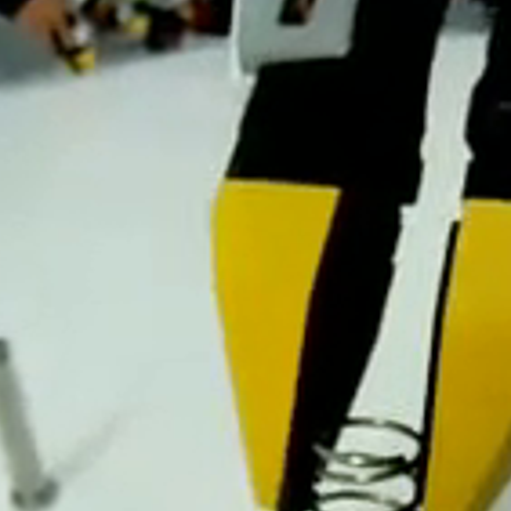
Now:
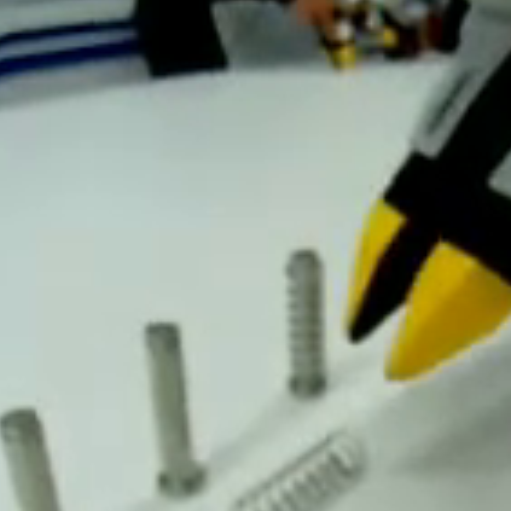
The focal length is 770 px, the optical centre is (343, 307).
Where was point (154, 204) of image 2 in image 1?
out of view
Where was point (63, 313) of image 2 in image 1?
out of view
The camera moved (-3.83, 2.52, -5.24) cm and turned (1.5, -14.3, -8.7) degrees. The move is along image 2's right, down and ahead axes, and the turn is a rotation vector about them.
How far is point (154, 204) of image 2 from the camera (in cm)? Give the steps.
In image 1: out of view, so can't triangulate
Depth ≈ 56.2 cm
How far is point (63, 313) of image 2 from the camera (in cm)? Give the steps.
In image 1: out of view, so can't triangulate
Depth ≈ 38.0 cm
